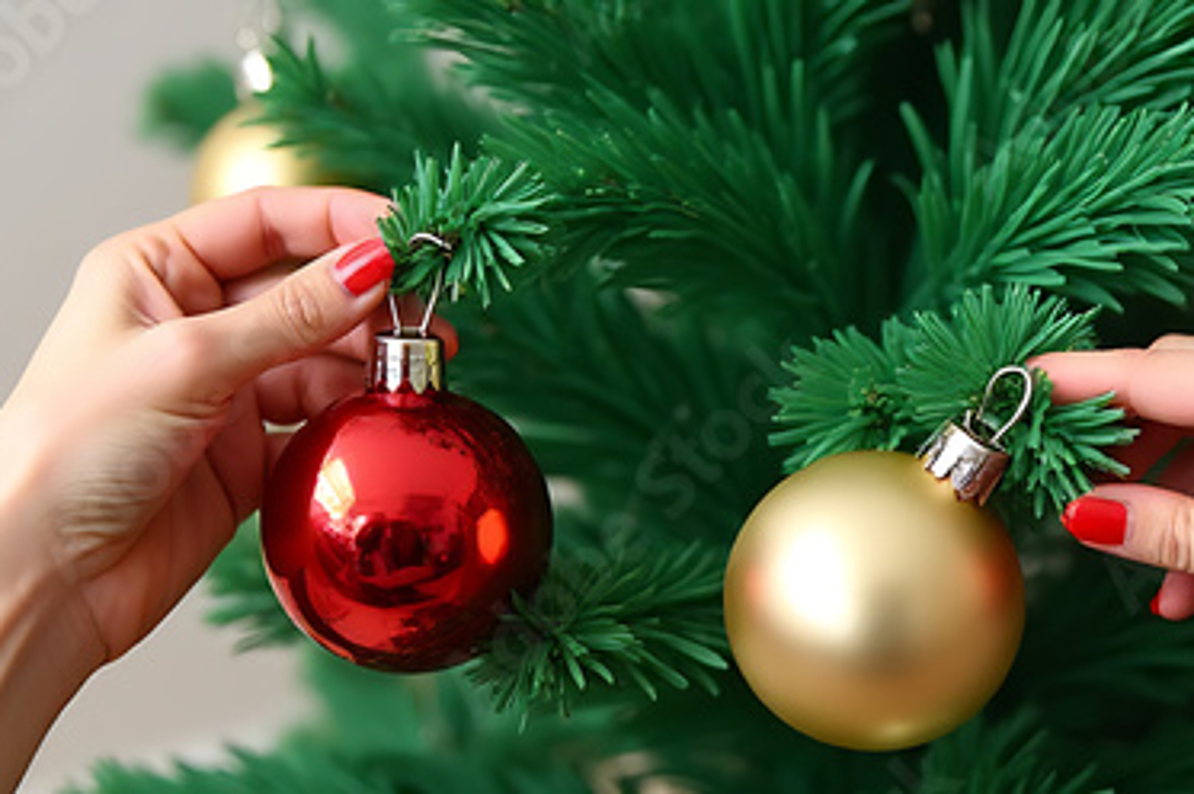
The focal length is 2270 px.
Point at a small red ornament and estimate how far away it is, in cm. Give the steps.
Location: (404, 517)
Endpoints: (382, 667), (433, 337)
Apparent span = √((433 − 382)² + (667 − 337)²) = 334 px
Physical span ≈ 7.9 cm
Distance = focal length × physical span ÷ apparent span = 2270 × 7.9 ÷ 334 = 53.7 cm
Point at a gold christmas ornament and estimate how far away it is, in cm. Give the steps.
Location: (881, 590)
Endpoints: (792, 725), (1022, 369)
Apparent span = √((1022 − 792)² + (725 − 369)²) = 424 px
Physical span ≈ 9.7 cm
Distance = focal length × physical span ÷ apparent span = 2270 × 9.7 ÷ 424 = 51.9 cm
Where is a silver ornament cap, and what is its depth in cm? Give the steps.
Location: (974, 443)
Endpoints: (952, 481), (1025, 369)
Apparent span = √((1025 − 952)² + (481 − 369)²) = 134 px
Physical span ≈ 3.1 cm
Distance = focal length × physical span ÷ apparent span = 2270 × 3.1 ÷ 134 = 52.5 cm
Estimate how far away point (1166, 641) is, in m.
0.635
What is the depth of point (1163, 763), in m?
0.622
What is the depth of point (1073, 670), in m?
0.646
